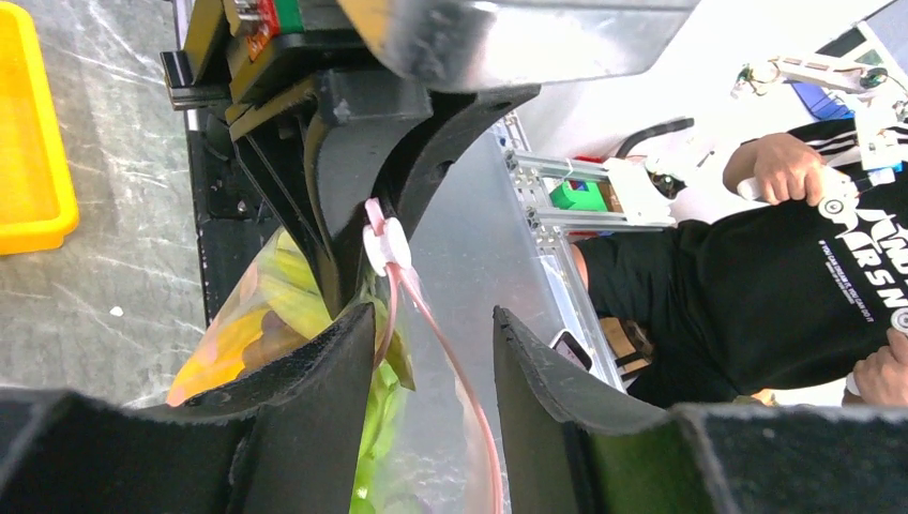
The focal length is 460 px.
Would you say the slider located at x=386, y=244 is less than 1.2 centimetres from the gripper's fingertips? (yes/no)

no

